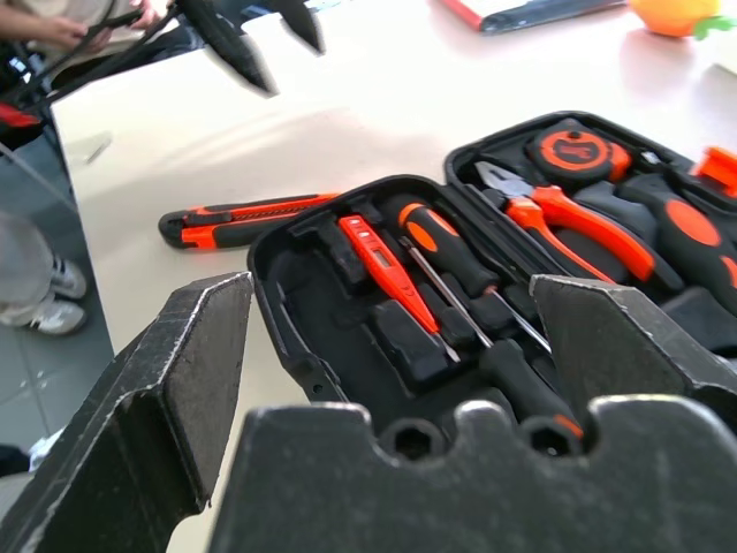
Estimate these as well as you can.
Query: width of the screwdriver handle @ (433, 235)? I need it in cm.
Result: Approx. 2.4 centimetres.
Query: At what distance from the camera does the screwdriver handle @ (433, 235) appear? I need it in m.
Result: Approx. 0.269 metres.
